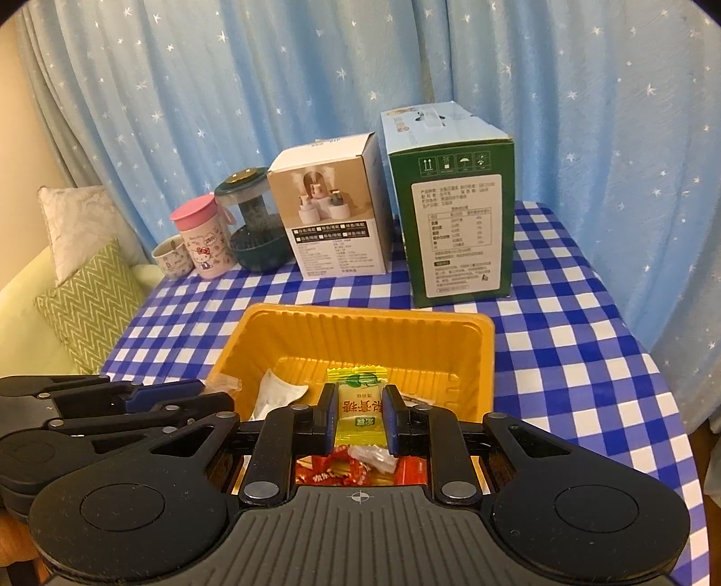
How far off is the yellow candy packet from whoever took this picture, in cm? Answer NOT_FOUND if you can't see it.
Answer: 13.6 cm
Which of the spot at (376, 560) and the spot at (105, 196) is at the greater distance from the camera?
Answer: The spot at (105, 196)
